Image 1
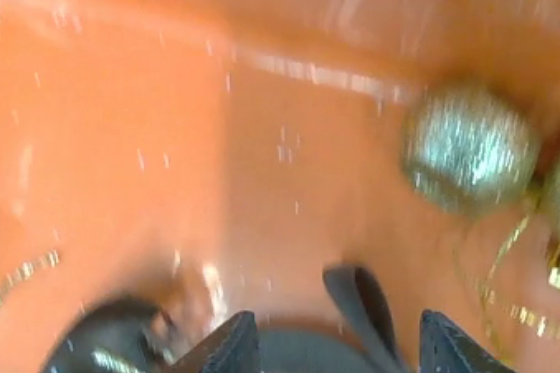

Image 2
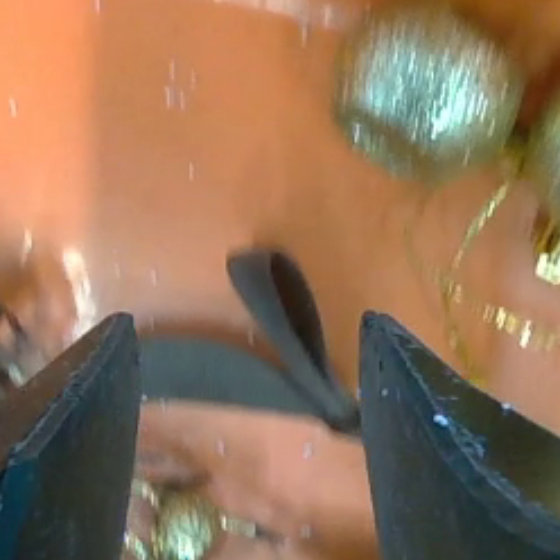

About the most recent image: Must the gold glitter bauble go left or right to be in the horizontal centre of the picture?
Left
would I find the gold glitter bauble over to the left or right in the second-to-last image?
Right
